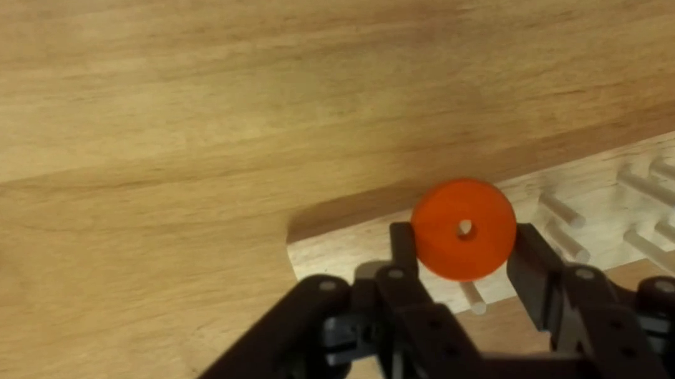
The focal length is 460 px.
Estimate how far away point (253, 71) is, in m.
0.172
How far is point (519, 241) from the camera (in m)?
0.157
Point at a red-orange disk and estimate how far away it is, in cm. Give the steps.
Pixel: (460, 255)
Edge pixels: (455, 179), (475, 280)
Size in pixels = √((475 − 455)² + (280 − 179)²) = 103 px
Physical size ≈ 3.4 cm
Depth = focal length × physical size ÷ size in pixels = 460 × 3.4 ÷ 103 = 15.2 cm
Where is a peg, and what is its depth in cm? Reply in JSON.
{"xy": [665, 196], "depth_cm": 17.4}
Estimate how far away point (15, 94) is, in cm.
16.7
